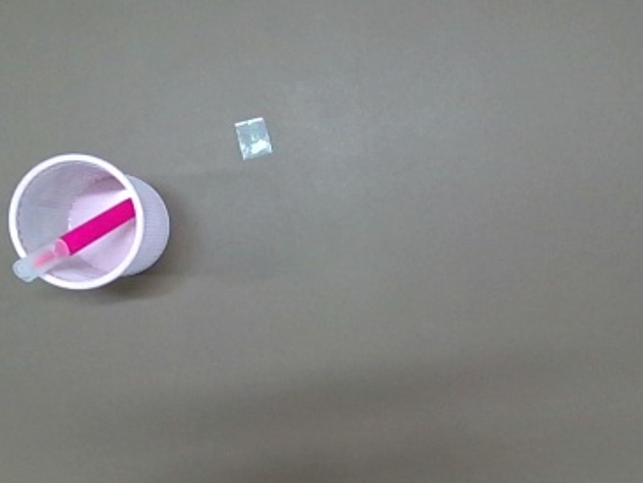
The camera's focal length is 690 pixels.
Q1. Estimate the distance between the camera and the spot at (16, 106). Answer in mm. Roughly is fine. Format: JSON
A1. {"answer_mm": 548}

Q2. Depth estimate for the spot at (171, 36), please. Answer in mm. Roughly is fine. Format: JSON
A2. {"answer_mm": 546}

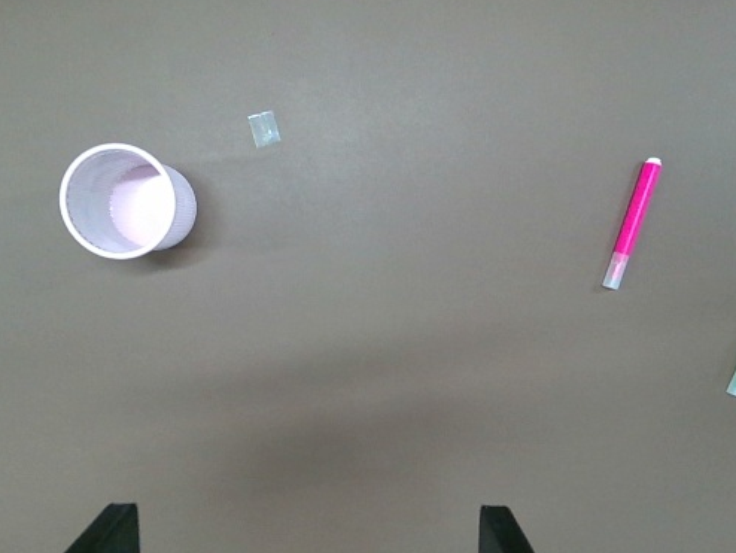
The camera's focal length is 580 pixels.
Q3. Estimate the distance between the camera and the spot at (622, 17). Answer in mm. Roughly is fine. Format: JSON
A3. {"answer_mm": 551}

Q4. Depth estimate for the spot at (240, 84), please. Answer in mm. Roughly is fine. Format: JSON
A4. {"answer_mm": 530}

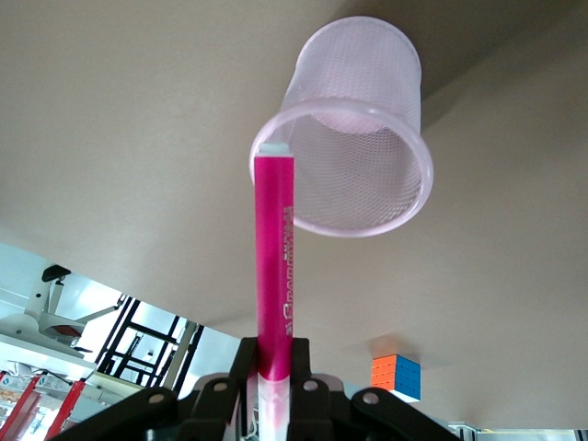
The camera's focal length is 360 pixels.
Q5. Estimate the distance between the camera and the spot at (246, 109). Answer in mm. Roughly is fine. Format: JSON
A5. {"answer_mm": 274}

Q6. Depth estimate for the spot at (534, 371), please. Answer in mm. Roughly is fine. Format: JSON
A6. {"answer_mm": 580}

